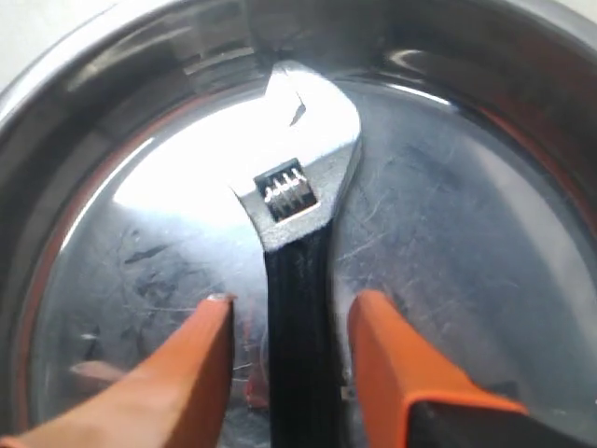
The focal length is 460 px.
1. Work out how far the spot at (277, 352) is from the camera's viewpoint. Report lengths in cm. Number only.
13.3
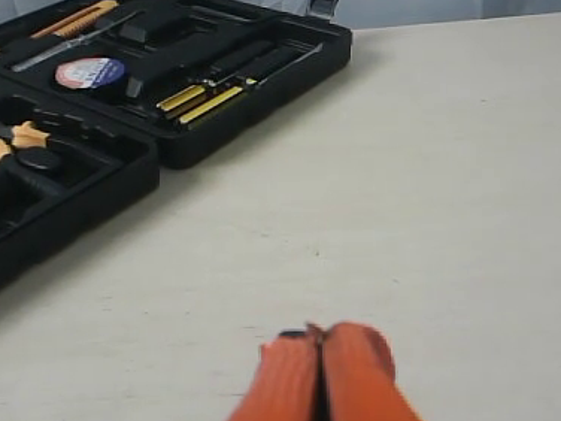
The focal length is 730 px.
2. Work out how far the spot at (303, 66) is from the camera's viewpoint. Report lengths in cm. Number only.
57.3
